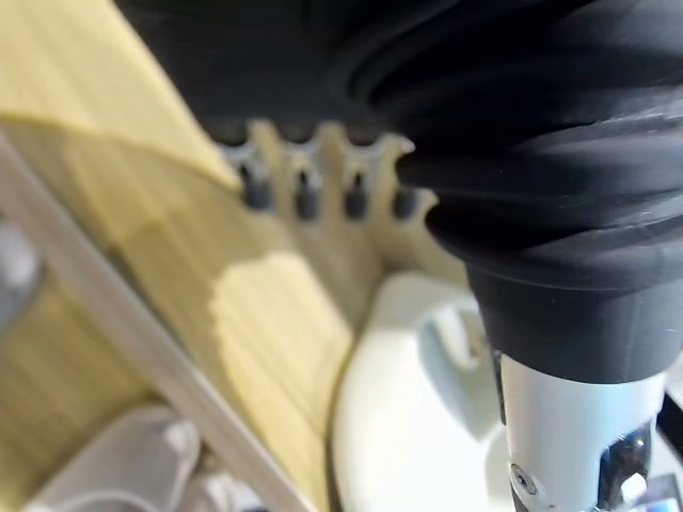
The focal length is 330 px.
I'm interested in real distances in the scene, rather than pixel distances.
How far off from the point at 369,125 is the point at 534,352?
0.074 m

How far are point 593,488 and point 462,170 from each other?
0.110m

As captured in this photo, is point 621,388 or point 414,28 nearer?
point 414,28

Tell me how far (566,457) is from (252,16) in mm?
140

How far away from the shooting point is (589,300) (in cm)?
7.4

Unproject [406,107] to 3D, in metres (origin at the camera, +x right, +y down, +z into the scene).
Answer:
(0.012, -0.035, 0.069)

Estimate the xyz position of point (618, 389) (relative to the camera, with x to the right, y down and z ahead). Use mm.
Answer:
(70, 30, 86)

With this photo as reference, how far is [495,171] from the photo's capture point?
0.062 m

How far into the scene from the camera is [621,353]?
0.262 feet

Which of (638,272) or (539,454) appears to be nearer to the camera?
(638,272)

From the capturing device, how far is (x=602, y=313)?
76 millimetres

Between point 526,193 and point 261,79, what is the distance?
0.063m

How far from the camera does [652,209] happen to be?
61 millimetres

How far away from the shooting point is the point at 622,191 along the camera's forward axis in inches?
2.22

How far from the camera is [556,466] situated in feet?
0.346

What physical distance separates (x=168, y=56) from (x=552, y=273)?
9.6cm

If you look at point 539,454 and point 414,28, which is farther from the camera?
point 539,454

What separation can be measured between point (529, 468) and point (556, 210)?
0.094 m

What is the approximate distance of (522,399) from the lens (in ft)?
0.335

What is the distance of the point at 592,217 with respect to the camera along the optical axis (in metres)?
0.062

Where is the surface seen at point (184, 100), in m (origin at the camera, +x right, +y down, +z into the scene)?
(-0.045, -0.048, 0.092)
